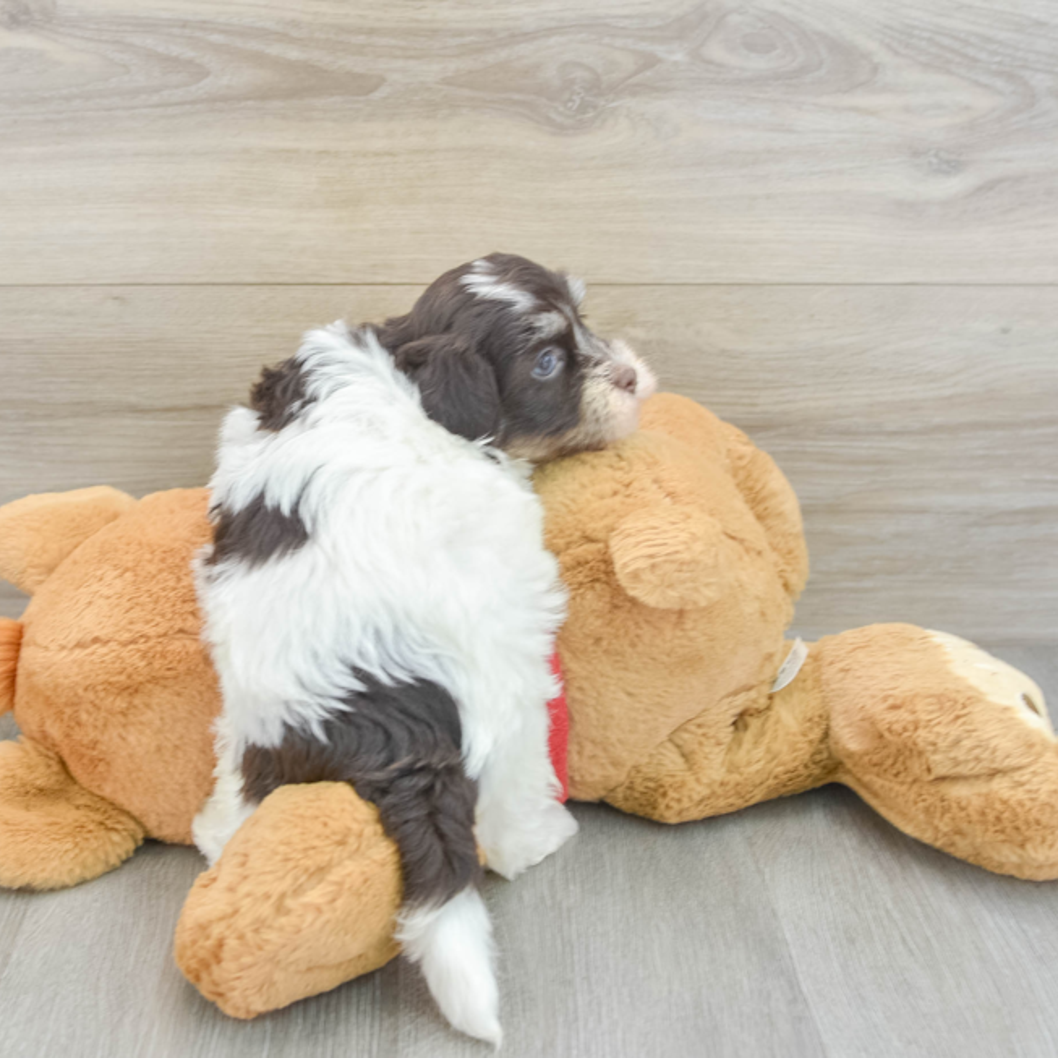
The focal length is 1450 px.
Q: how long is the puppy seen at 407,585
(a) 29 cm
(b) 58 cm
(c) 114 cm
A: (a) 29 cm
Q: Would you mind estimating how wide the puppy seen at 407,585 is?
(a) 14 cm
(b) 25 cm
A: (a) 14 cm
